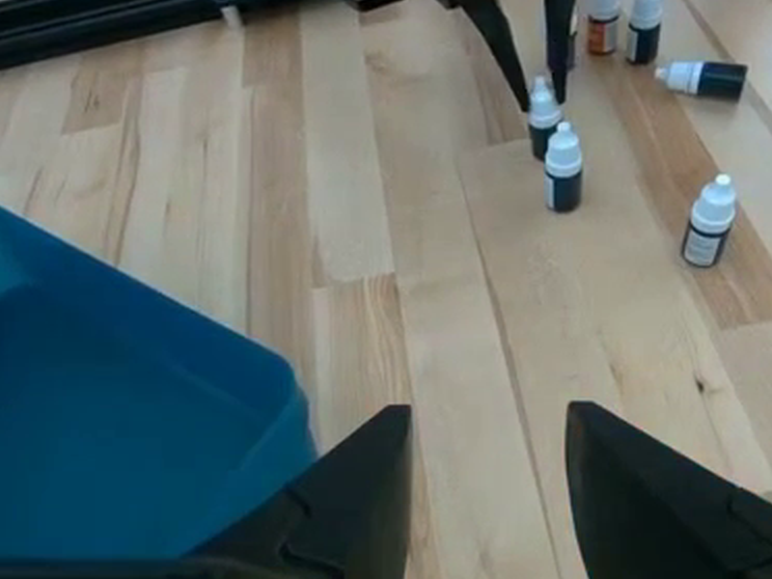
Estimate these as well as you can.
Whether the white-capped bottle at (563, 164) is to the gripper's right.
Yes
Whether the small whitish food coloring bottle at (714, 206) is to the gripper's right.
Yes
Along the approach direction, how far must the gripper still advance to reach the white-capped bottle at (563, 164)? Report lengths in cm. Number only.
23.8
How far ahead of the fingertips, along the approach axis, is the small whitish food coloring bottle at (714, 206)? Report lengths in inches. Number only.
7.6
